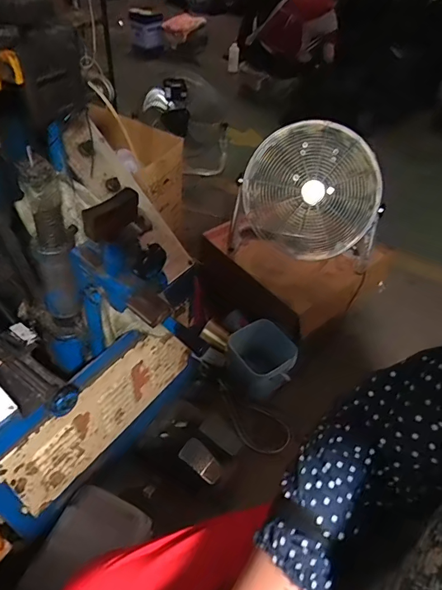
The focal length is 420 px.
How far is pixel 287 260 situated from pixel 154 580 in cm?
139.7

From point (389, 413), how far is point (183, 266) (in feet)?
2.694

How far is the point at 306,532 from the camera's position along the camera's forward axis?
0.366 meters

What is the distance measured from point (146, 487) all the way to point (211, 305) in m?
0.728

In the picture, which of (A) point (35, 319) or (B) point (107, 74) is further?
(B) point (107, 74)

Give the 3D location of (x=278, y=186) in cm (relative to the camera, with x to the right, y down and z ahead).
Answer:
(21.4, -40.7, 157.6)

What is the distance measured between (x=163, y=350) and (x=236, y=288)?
687 mm

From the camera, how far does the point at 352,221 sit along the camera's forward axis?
5.169 ft

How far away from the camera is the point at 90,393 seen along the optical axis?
0.939m

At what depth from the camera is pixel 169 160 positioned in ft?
4.252

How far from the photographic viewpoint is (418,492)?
1.117 ft

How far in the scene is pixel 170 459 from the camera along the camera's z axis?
1.334 meters

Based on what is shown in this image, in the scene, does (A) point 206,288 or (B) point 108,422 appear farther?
(A) point 206,288

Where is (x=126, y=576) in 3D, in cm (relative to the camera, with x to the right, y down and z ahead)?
(-11.0, 32.9, 49.3)

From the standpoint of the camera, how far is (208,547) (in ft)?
1.667

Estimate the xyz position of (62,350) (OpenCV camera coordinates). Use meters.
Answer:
(-0.378, 0.133, 1.008)

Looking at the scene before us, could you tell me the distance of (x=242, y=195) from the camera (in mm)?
1665

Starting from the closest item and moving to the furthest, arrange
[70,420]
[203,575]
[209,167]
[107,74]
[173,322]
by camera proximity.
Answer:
1. [203,575]
2. [173,322]
3. [70,420]
4. [107,74]
5. [209,167]

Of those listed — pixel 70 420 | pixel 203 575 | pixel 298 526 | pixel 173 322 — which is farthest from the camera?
pixel 70 420

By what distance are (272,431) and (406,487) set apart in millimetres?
1337

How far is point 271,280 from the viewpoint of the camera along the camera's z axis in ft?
5.930

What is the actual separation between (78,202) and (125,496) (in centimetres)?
87.5

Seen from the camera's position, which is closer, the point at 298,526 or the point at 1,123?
the point at 298,526
